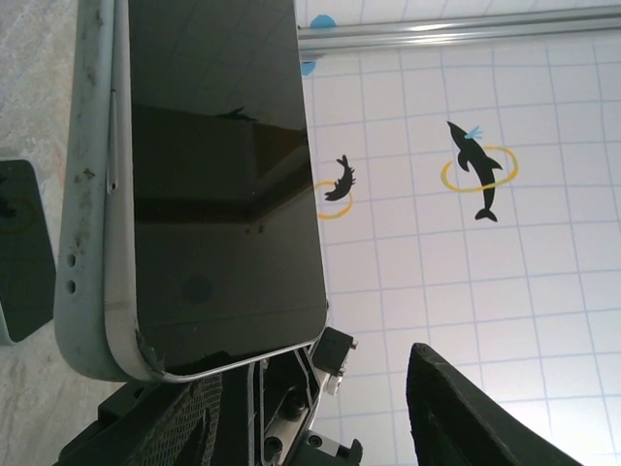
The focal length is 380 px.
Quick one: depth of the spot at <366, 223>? That's 64.4 centimeters.
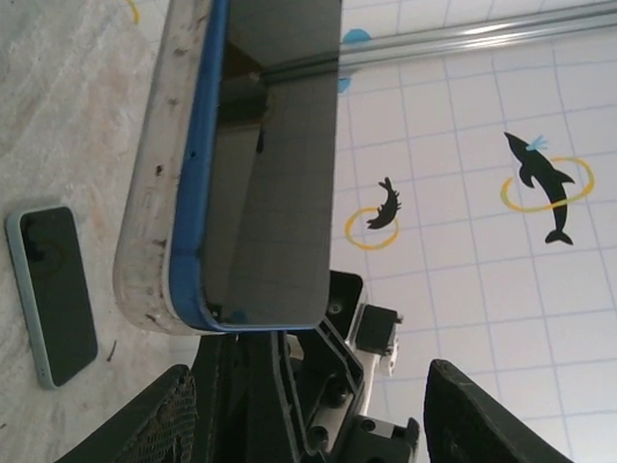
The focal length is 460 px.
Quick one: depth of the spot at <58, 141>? That's 41.9 centimeters.
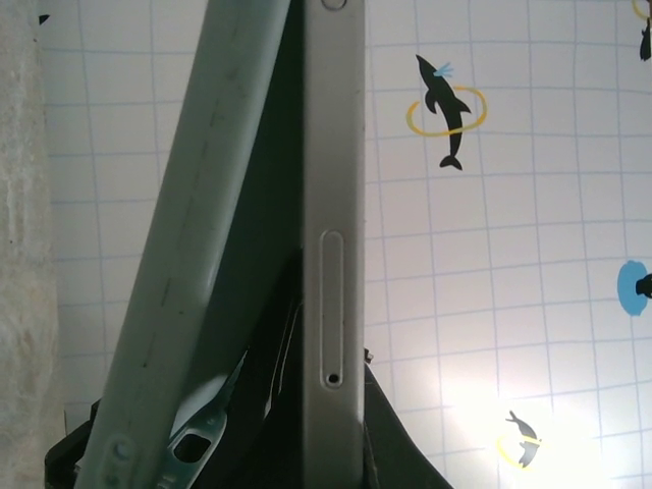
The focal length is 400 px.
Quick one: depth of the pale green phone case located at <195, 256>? That's 7.3 centimeters.
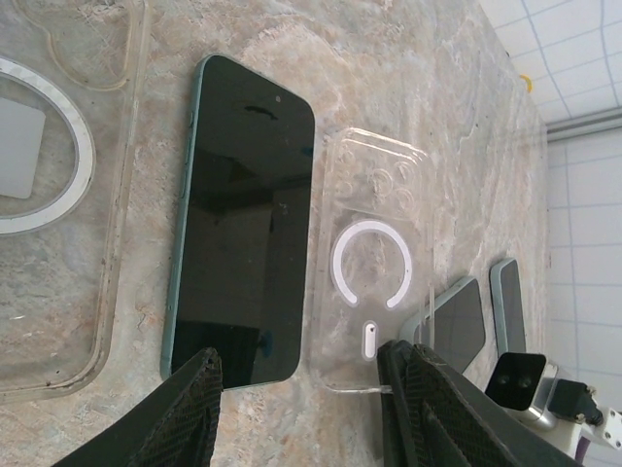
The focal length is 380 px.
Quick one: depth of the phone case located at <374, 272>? That's 26.2 centimeters.
